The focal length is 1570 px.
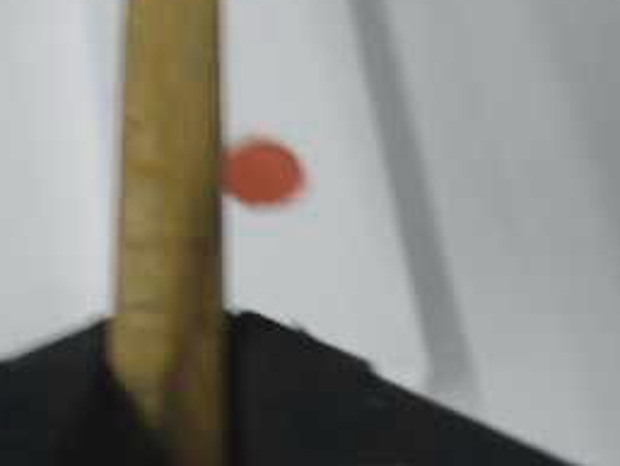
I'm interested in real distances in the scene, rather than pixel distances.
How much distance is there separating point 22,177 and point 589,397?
13.9 cm

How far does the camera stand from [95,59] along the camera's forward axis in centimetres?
38.4

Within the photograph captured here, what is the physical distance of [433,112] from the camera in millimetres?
386

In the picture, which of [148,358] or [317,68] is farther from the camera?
[317,68]

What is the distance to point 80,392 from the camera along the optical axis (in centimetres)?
11.5

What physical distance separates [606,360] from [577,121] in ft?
0.211

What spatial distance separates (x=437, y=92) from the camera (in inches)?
15.31

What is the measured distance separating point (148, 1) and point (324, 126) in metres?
0.213

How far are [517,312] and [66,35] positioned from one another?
0.129 m

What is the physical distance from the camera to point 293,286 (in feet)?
1.114

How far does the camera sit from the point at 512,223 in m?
0.373

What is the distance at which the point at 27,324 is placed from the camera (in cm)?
34.8

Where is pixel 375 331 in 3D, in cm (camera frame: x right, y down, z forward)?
(1.4, 2.1, 33.6)

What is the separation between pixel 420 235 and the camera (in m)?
0.361

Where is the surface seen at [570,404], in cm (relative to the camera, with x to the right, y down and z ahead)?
(5.7, 3.8, 35.0)

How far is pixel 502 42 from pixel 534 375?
91 mm

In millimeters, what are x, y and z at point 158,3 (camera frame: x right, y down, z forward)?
(-14, -22, 149)

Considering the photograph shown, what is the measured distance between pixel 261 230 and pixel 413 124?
5.7cm

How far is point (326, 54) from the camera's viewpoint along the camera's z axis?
14.64 inches
